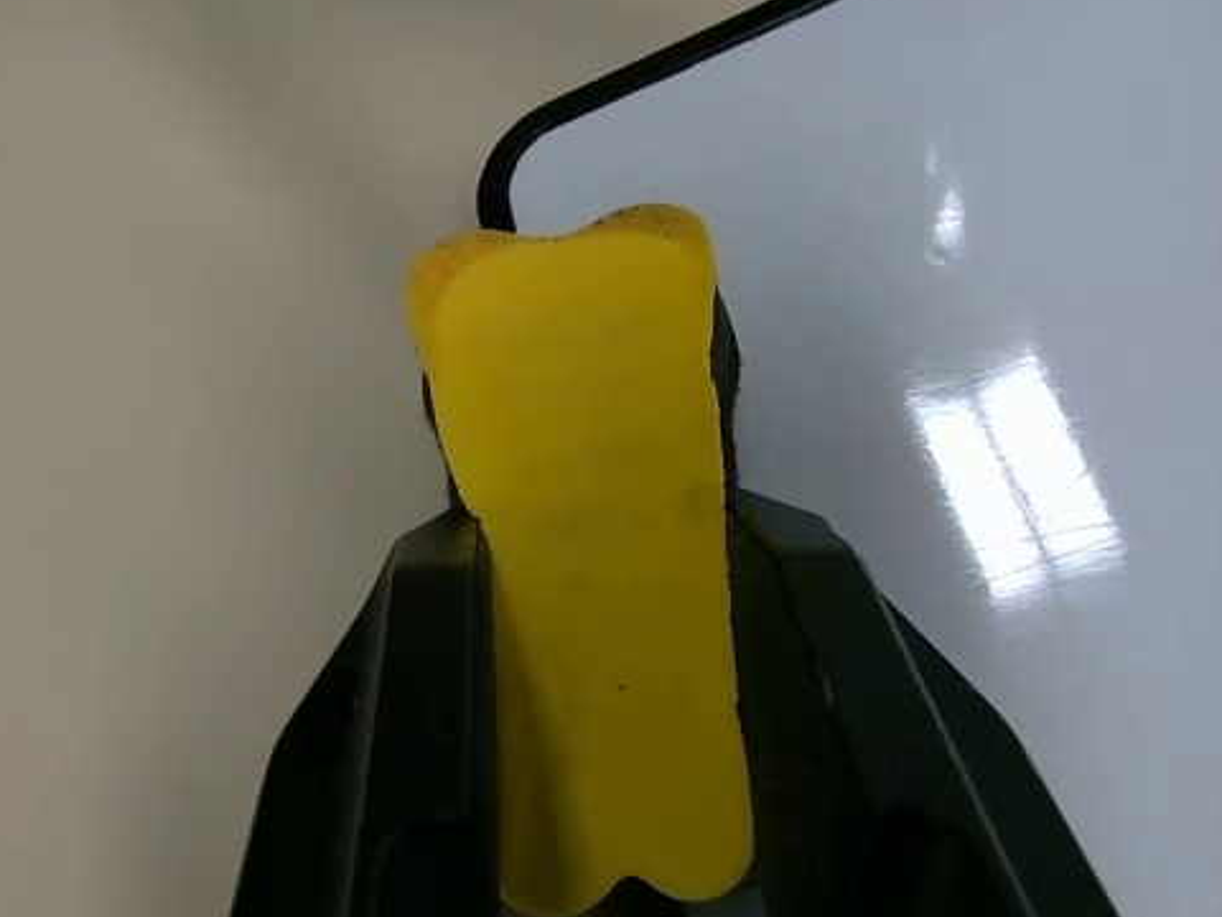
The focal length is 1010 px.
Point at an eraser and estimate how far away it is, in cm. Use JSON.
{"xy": [594, 528], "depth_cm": 9.2}
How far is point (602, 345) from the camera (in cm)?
9.7
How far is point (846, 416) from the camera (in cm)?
10.7
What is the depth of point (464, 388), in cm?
9.7
